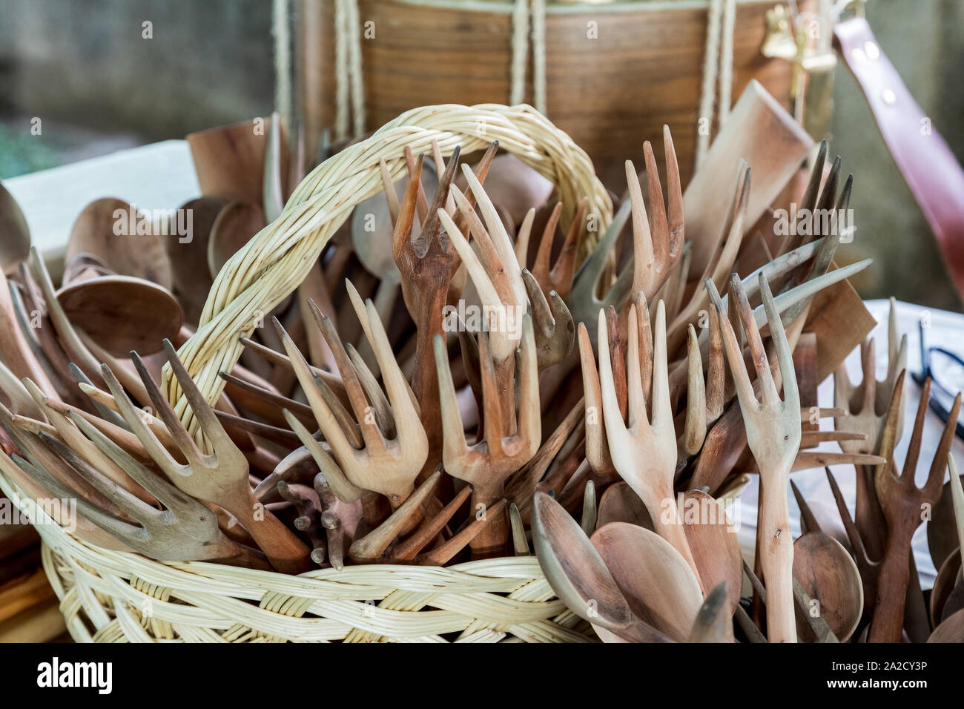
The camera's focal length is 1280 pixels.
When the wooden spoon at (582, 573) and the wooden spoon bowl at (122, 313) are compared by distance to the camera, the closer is the wooden spoon.
